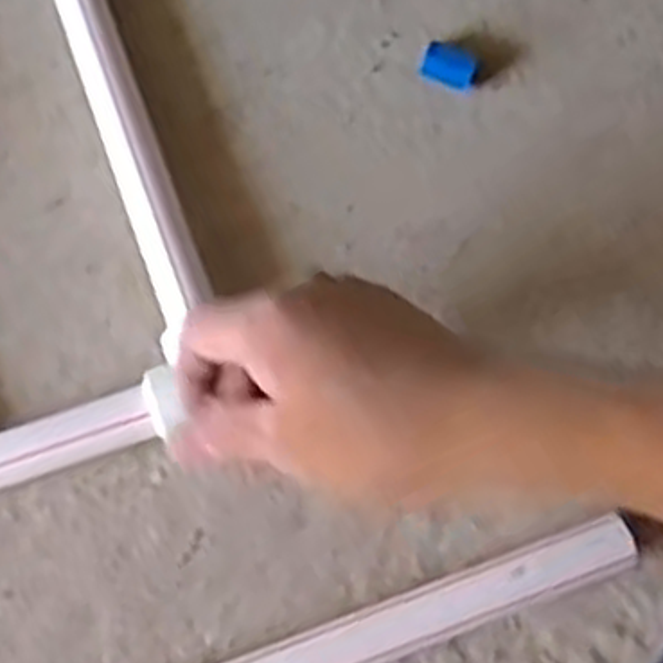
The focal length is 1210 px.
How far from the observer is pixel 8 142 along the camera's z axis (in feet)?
2.01

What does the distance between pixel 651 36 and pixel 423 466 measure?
12.68 inches

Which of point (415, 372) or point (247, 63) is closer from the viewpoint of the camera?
point (415, 372)

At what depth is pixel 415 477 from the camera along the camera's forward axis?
1.488ft

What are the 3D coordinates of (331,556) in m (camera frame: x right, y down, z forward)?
(-0.001, 0.105, 0.579)

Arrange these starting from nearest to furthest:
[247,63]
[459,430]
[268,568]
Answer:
[459,430]
[268,568]
[247,63]

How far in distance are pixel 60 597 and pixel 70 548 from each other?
22 millimetres

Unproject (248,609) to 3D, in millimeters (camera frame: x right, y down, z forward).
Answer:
(-39, 129, 569)

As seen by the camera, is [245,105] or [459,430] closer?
[459,430]

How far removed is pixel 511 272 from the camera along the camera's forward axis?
61.1cm

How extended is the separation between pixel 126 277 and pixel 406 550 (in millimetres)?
190

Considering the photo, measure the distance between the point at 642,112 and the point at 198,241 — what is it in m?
0.24

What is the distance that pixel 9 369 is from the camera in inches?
23.10

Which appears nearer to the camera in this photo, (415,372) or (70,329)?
(415,372)

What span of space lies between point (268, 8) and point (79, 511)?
28.2cm

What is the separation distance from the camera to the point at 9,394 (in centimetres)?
58.3

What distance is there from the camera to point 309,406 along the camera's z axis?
0.45 metres

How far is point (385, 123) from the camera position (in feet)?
2.06

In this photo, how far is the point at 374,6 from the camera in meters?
0.64

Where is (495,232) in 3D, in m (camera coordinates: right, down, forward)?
(0.082, -0.050, 0.615)

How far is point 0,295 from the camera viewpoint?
59.7cm

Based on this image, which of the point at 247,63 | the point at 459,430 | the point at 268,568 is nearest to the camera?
the point at 459,430

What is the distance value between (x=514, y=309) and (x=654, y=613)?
154 millimetres
